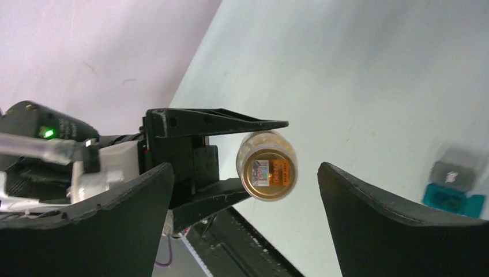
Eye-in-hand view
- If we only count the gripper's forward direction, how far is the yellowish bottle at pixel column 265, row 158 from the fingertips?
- 1.6 cm.
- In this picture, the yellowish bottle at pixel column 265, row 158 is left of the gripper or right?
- Right.
